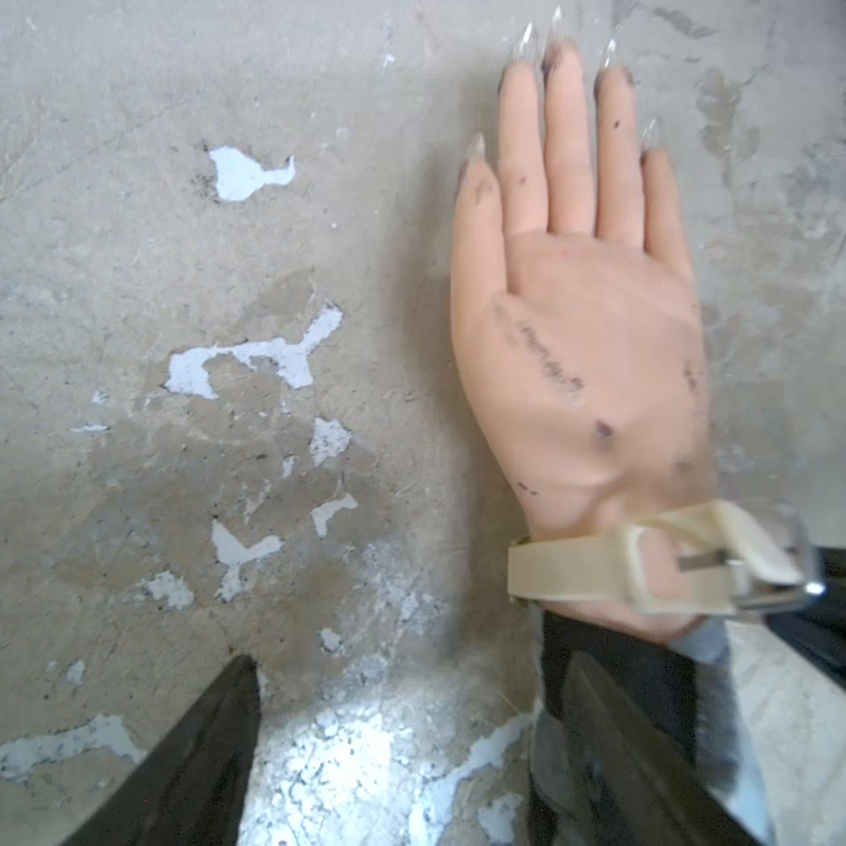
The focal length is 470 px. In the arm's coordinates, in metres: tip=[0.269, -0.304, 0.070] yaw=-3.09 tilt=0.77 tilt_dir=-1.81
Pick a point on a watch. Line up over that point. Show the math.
Watch: pixel (565, 570)
Going straight down, the gripper lands at: (366, 633)
Gap right in the picture ≈ 0.043 m
Gap up in the picture ≈ 0.020 m
Picture right, in the arm's axes = (cos(yaw), sin(yaw)) = (cos(-3.09), sin(-3.09)) = (-0.999, -0.052)
Picture up, in the arm's axes = (-sin(yaw), cos(yaw)) = (0.052, -0.999)
Move = gap right × picture right + gap up × picture up = 0.043 × (-0.999, -0.052) + 0.020 × (0.052, -0.999) = (-0.042, -0.022) m
New position = tip + move = (0.269, -0.304) + (-0.042, -0.022) = (0.227, -0.326) m
Length of the move = √((-0.042)² + (-0.022)²) = 0.047 m
Lined up to begin with (within 0.02 m)? 0.047 ≥ 0.02, so no
